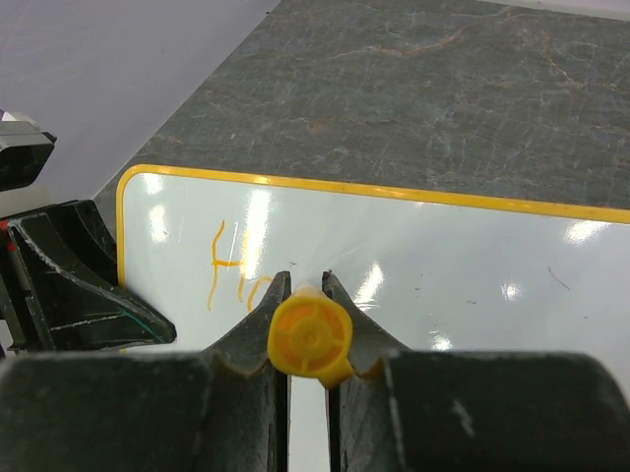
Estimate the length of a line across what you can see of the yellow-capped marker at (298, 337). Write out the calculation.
Real span ≈ 1.6 cm
Endpoints: (268, 337), (350, 337)
Span in the image = 350 - 268 = 82 px
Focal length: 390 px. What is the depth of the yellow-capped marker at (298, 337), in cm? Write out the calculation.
Distance from the camera = focal length × real span / span in the image = 390 × 1.6 / 82 = 7.6 cm
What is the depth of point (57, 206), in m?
0.27
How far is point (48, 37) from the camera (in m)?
0.52
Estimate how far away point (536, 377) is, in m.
0.03
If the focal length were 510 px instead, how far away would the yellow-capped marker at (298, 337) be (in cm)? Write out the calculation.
Distance from the camera = focal length × real span / span in the image = 510 × 1.6 / 82 = 10.0 cm
